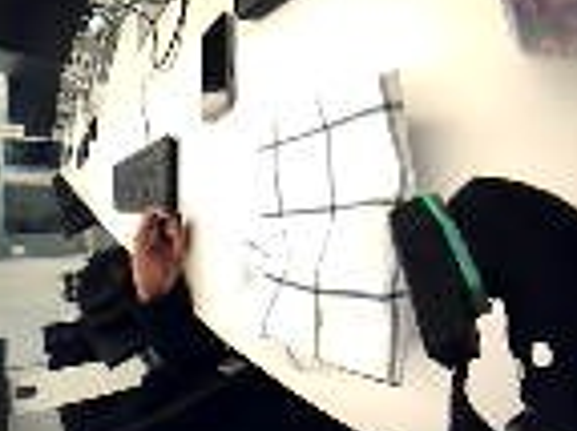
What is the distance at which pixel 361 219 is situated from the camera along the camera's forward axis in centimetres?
17.5

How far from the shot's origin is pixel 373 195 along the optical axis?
0.554 ft

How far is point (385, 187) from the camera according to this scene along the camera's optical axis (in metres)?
0.161

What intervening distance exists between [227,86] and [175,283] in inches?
11.93

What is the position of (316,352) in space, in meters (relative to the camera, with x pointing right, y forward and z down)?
(0.018, 0.206, 0.097)

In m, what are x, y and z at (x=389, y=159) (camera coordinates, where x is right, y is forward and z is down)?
(0.054, 0.157, -0.030)

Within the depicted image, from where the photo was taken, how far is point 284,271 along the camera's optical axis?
0.240 meters

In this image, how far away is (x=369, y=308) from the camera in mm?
168

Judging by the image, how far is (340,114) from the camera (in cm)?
18.2

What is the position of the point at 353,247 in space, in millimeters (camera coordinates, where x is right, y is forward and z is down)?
(38, 179, 20)

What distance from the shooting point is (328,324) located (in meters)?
0.195

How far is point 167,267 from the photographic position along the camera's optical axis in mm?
451

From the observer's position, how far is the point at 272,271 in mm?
255
